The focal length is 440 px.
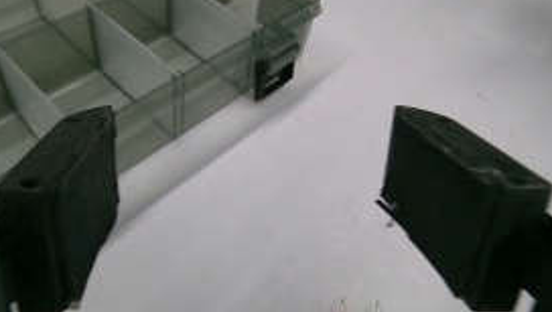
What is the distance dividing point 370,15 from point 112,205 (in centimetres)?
24.8

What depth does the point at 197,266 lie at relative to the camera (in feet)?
0.555

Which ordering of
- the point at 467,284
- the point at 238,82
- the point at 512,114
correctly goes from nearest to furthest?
the point at 467,284 → the point at 238,82 → the point at 512,114

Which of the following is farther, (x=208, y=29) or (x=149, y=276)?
(x=208, y=29)

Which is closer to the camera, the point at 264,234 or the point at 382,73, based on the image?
the point at 264,234

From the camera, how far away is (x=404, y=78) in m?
0.265

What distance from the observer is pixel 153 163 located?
0.194 m

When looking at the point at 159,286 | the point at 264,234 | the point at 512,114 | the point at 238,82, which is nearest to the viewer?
the point at 159,286

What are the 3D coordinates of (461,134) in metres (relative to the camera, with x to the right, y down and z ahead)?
(0.037, -0.004, 0.092)

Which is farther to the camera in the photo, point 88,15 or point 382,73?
point 382,73

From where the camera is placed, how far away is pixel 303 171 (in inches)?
8.17

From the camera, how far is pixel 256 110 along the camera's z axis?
0.741ft

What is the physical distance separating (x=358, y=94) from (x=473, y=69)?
0.084m

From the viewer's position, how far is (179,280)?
16.4cm

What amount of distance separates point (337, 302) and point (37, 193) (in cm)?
13.3

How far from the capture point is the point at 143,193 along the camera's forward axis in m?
0.183

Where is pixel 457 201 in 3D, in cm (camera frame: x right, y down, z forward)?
(3.2, 0.8, 8.4)

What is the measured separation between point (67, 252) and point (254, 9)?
0.702 feet

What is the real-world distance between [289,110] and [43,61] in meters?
0.123

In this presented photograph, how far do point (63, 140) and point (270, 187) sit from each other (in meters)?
0.124

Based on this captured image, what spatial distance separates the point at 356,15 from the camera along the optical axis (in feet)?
0.968

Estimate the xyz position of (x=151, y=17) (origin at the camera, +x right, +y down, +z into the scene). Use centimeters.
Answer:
(-6.7, -7.5, 22.8)

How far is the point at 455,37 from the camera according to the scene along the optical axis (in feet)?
0.982
